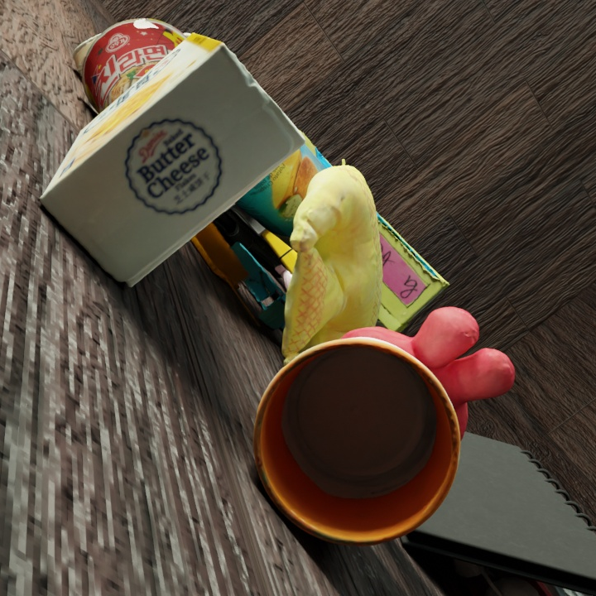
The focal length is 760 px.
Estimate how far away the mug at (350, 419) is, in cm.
35.0
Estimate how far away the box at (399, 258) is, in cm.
79.9
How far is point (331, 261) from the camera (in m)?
0.531
